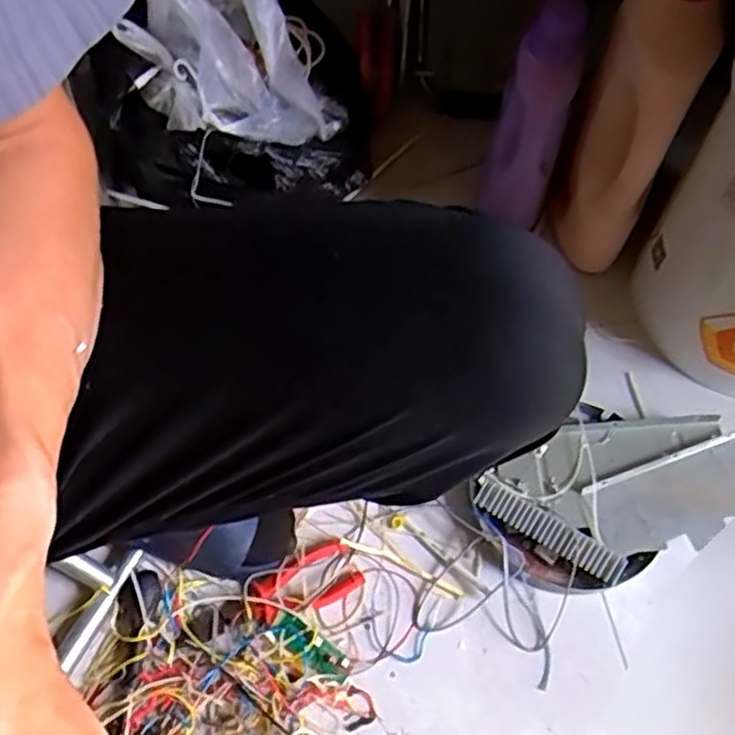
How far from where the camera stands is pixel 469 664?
0.680 metres

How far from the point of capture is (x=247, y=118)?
2.546 ft

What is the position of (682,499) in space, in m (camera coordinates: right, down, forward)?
(0.321, 0.134, 0.732)

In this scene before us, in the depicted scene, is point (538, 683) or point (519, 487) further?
point (519, 487)

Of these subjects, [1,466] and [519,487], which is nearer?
[1,466]

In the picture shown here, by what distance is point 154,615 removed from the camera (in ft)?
2.207

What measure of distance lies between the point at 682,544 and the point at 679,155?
53.2cm

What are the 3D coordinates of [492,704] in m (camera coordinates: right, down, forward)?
(0.116, 0.313, 0.668)

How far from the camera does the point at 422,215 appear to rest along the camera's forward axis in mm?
341

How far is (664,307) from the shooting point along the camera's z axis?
0.817 metres

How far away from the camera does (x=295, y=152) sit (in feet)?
2.576

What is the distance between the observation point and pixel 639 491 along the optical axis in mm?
739

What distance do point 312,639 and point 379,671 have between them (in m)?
0.069

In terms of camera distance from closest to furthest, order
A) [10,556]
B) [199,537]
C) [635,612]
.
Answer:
[10,556], [199,537], [635,612]

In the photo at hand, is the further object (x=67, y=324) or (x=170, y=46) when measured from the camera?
(x=170, y=46)

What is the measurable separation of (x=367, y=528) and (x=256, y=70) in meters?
0.502

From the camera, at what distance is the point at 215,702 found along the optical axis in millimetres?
644

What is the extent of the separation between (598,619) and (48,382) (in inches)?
23.01

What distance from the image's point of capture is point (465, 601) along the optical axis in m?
0.703

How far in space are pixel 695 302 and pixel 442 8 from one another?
0.451 meters

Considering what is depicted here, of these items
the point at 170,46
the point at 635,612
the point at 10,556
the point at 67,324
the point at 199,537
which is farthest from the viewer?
the point at 170,46

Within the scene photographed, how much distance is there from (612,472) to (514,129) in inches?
15.88

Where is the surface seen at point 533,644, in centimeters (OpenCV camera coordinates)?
(15.9, 26.6, 69.1)
